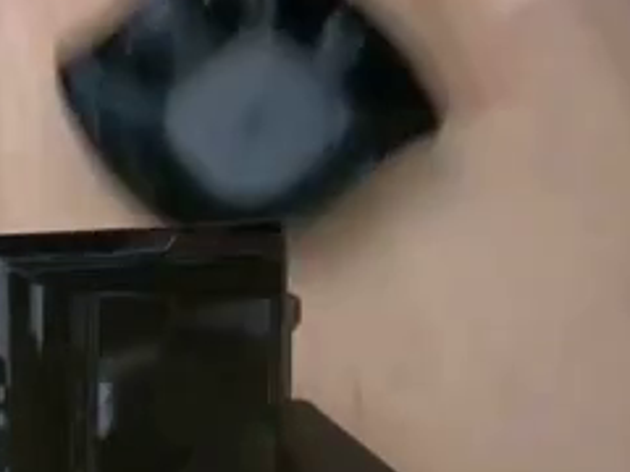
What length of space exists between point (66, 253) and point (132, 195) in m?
0.116

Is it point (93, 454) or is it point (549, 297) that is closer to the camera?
point (93, 454)

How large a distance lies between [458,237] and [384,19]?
6.1 cm

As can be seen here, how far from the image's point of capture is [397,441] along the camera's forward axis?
22.3cm

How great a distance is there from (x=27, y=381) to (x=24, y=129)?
0.169 m

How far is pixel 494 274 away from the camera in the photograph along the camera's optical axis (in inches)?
9.17

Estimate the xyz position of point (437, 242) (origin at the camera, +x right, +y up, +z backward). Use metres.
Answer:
(0.032, -0.002, -0.237)

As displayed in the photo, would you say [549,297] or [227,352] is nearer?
[227,352]

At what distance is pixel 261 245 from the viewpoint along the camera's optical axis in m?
0.114

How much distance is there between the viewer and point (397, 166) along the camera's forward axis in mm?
245

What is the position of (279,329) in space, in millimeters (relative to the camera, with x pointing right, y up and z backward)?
(-5, -13, -114)

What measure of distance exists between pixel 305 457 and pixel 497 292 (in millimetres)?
153

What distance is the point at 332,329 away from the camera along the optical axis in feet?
0.769

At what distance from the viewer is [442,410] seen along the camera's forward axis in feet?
0.736

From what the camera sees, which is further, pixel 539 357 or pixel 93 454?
pixel 539 357

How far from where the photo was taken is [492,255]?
234mm

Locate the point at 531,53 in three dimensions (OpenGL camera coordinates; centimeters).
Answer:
(5.8, 5.0, -24.9)

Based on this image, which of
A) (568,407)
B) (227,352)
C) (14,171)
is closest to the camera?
(227,352)

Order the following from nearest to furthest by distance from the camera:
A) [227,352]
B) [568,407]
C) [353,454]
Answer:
[353,454], [227,352], [568,407]

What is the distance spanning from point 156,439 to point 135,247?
2.8 centimetres

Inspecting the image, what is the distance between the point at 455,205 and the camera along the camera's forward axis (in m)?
0.240

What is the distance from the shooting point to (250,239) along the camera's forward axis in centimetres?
11.4
